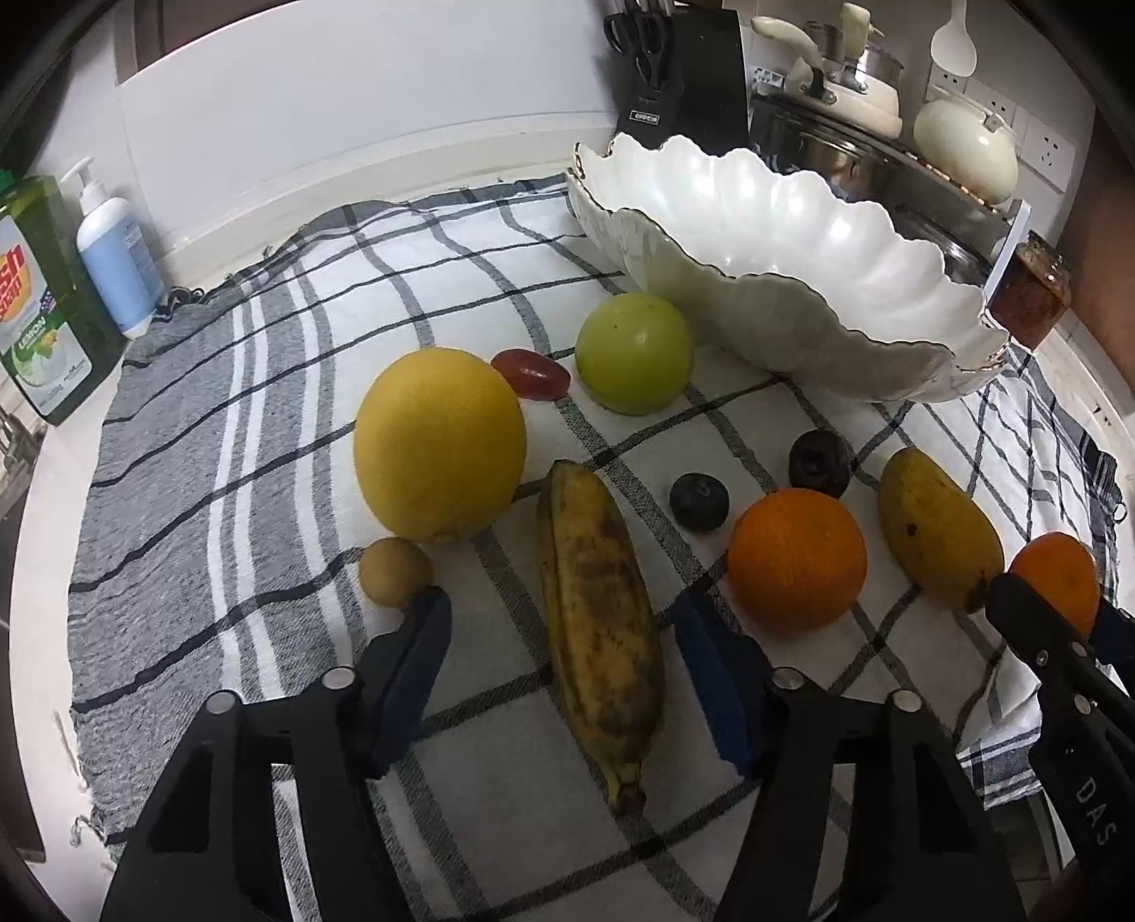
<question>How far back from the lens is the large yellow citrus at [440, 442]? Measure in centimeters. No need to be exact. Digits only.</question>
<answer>11</answer>
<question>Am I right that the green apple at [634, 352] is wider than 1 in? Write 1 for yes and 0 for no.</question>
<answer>1</answer>
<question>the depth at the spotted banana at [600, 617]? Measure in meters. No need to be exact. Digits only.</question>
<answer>0.11</answer>
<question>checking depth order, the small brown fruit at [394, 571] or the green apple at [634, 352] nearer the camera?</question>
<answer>small brown fruit</answer>
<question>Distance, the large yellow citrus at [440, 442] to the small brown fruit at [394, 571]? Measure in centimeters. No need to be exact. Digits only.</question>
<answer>4</answer>
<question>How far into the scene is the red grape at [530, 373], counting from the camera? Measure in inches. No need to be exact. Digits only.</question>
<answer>7</answer>
